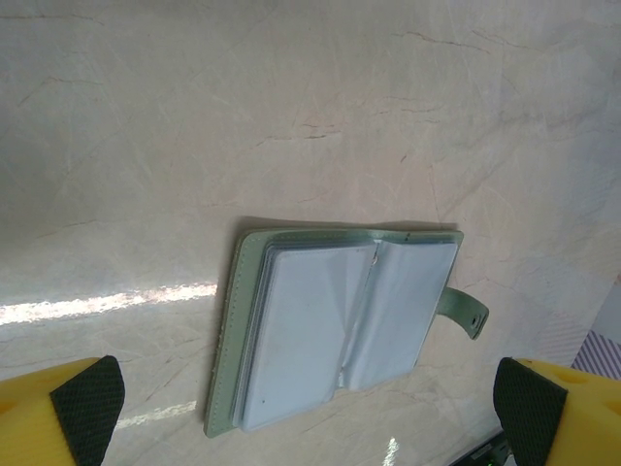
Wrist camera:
The distance from the camera to the point at [445, 230] comes out to 0.234 m.
The range from the camera to the point at [477, 437] is 0.453 m.
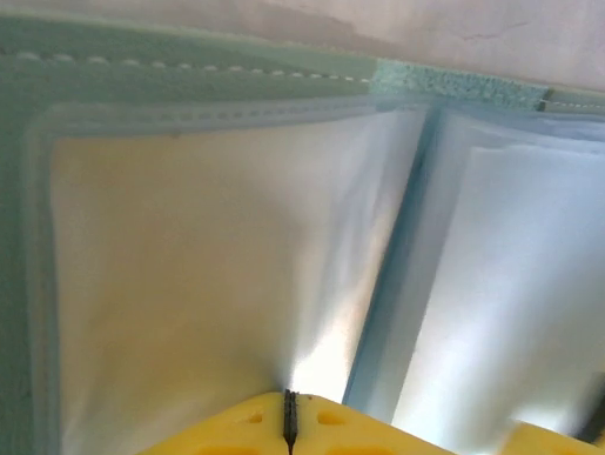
The distance from the camera to the point at [472, 92] comes out to 0.087 m.
The range from the camera to the point at [571, 38] is 0.095 m.
